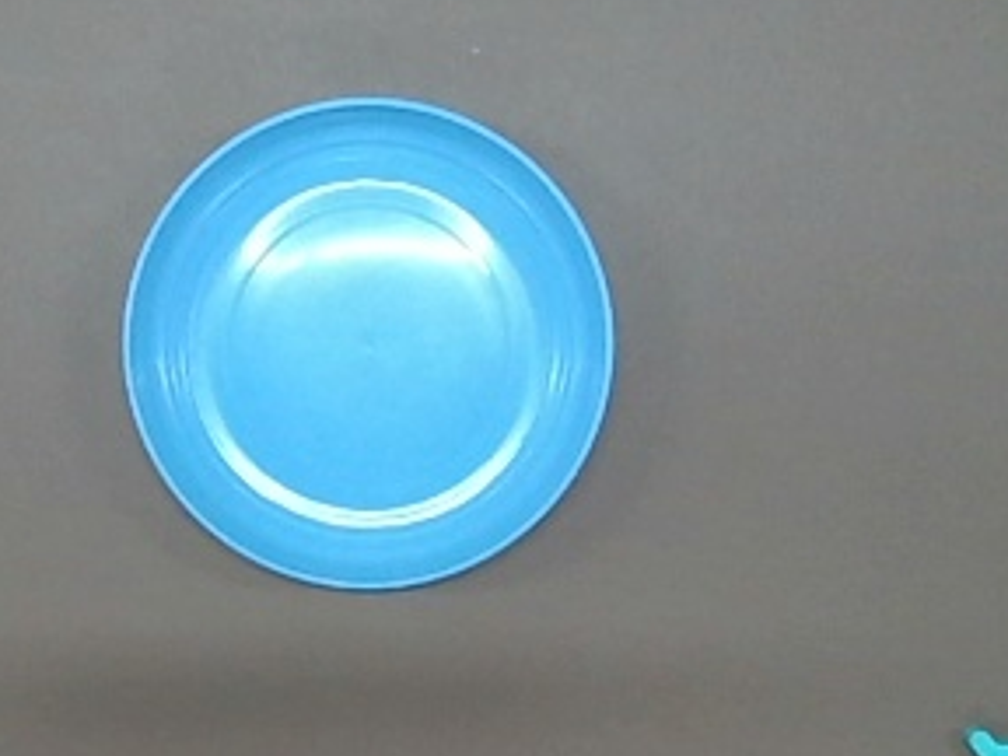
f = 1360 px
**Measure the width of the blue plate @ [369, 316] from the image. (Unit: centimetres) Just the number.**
19.6

